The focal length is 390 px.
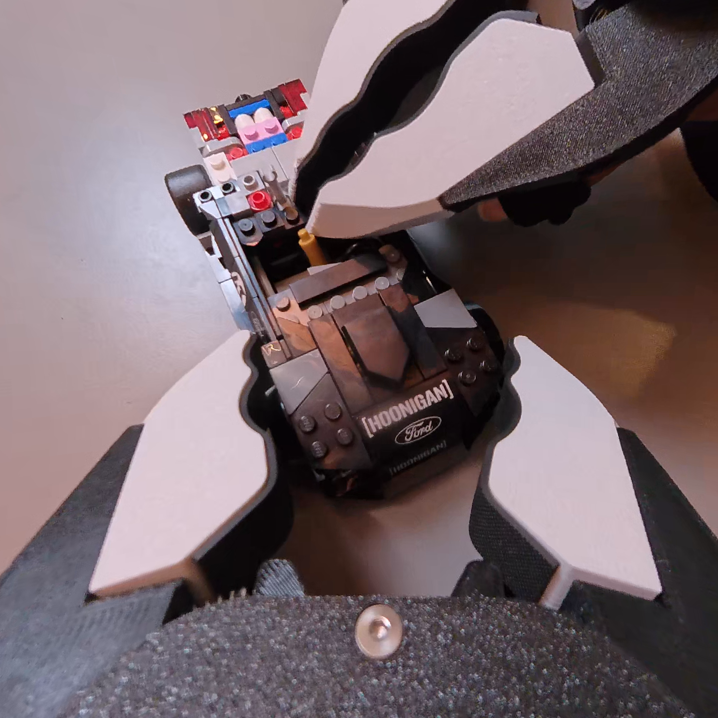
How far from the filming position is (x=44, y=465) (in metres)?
0.14

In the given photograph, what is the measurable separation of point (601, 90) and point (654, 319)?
0.364 feet

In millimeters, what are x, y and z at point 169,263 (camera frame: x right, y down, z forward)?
(-75, -38, 163)

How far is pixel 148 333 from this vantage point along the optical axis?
6.07 inches

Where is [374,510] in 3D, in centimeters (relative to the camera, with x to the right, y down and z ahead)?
(0.6, 5.2, 13.3)

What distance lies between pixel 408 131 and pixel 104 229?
0.13m

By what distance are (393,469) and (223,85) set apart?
193 mm

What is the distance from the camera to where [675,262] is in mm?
161

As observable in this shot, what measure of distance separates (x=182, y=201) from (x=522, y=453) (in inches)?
5.48

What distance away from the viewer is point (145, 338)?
0.504 feet

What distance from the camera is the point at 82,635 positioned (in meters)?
0.05

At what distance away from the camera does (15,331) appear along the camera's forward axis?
0.507ft

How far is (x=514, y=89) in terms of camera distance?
0.288ft

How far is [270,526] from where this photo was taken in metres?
0.07

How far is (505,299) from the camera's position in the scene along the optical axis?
0.16 metres

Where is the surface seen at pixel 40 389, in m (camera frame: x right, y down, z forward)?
(-0.112, 0.011, 0.148)

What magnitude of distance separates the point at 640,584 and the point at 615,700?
20 millimetres

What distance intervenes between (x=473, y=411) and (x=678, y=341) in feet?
0.34
